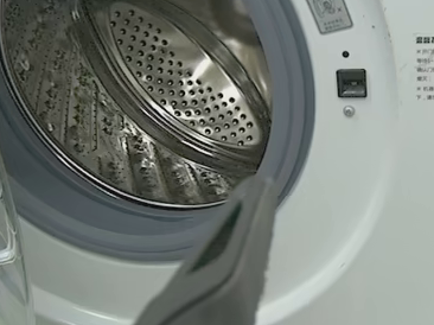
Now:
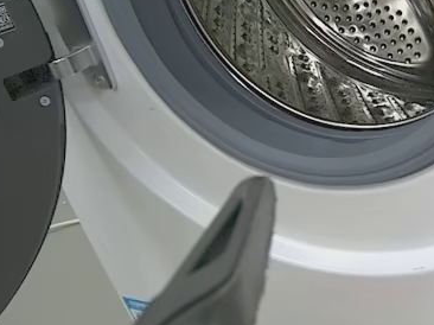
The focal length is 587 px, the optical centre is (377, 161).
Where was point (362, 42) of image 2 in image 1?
[197, 124]
